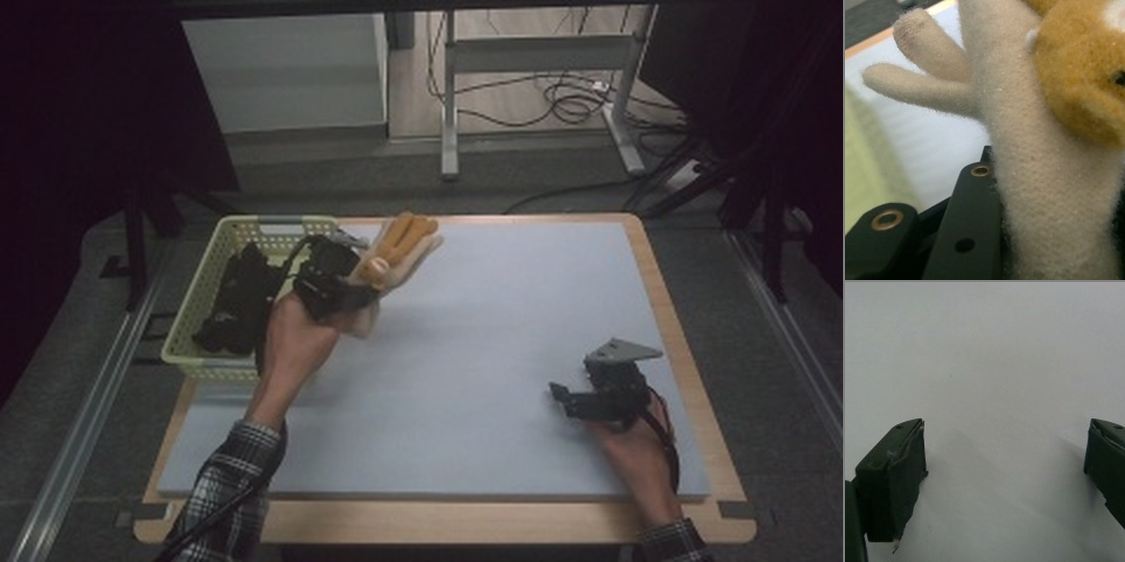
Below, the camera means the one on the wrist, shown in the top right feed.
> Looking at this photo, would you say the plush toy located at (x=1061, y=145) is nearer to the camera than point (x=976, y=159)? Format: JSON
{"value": true}
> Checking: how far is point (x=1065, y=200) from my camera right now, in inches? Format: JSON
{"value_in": 2.5}
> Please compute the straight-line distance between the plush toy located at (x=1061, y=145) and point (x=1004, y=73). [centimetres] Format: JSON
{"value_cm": 2.7}
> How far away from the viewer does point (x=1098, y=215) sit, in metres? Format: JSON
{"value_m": 0.064}
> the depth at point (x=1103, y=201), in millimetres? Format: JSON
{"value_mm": 65}
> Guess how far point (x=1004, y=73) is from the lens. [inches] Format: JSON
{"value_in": 2.9}
